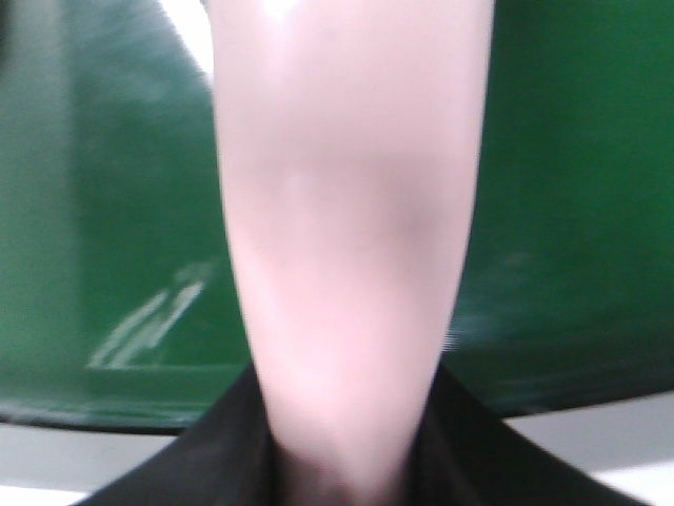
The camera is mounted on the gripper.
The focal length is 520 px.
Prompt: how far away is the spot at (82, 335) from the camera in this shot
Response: 8.7 in

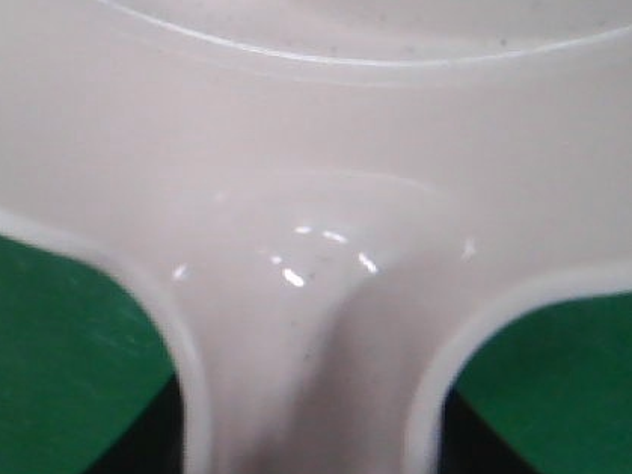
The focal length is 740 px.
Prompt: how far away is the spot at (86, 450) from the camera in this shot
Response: 8.8 in

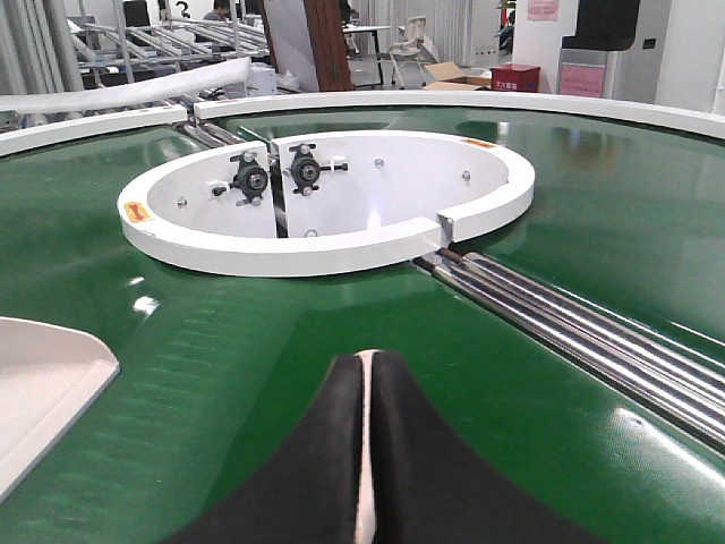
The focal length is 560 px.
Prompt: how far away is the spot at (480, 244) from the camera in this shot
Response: 28.8 in

